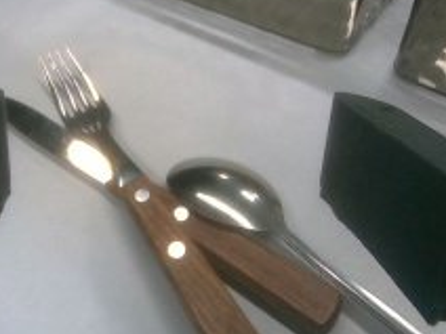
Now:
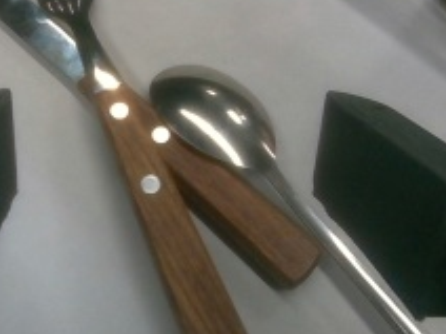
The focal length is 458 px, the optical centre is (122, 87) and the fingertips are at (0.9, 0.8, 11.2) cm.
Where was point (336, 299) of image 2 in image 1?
out of view
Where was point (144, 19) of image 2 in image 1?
[155, 127]
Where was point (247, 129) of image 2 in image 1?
[255, 200]
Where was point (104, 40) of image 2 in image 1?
[124, 147]
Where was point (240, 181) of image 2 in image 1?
[257, 244]
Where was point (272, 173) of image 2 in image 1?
[283, 232]
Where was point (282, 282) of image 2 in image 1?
[311, 328]
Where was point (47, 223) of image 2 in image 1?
[91, 308]
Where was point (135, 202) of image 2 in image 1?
[166, 268]
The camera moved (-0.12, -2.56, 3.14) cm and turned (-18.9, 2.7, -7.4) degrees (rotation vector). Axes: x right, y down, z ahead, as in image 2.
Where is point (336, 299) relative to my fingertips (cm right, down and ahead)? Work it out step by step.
Same point in image 1: out of view, so can't triangulate
Depth by eye ~ 14.1 cm
Right of the camera = (x - centre x) * depth / focal length = (336 - 122) * 14.1 / 458 = 6.6 cm
Down from the camera = (y - centre y) * depth / focal length = (299 - 87) * 14.1 / 458 = 6.5 cm
From the fingertips = (right, down, depth) - fingertips = (6.6, 6.5, 14.1) - (0.9, 0.8, 11.2) = (5.7, 5.7, 2.9) cm
If I closed now, would that point be between the fingertips? no
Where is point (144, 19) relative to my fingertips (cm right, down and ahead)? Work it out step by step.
Same point in image 1: (155, 127)
Lens distortion: small
With the camera's turn undone = (155, 127) rotated by (18.9, -2.7, 7.4) degrees = (138, -23)
Disparity in y = -23 - 19 = -42 px
Pixels from centre = -23 - 87 = -110 px
Depth = (focal length * move down - pixels from centre * move ahead) / disparity = (458 * (-2.56) - (-110) * 3.14) / (-42) = (-1172.48 - (-345.4)) / (-42) = -827.08 / (-42) = 19.7 cm
Right of the camera = (x - centre x) * depth / focal length = (144 - 122) * 19.7 / 458 = 0.9 cm
Down from the camera = (y - centre y) * depth / focal length = (19 - 87) * 19.7 / 458 = -2.9 cm
From the fingertips = (right, down, depth) - fingertips = (0.9, -2.9, 19.7) - (0.9, 0.8, 11.2) = (0.0, -3.7, 8.5) cm
If I closed now, would that point be between the fingertips? no
